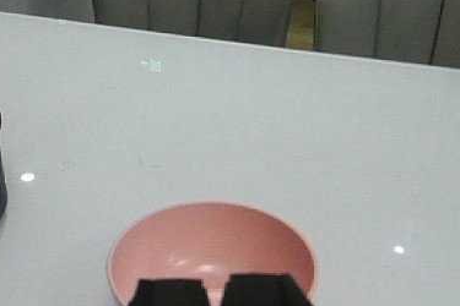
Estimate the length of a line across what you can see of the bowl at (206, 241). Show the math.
Actual size ~ 13.3 cm
Edges: (108, 260), (314, 260)
Size in pixels = 314 - 108 = 206 px
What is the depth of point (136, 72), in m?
0.820
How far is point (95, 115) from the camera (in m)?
0.701
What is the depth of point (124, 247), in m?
0.401
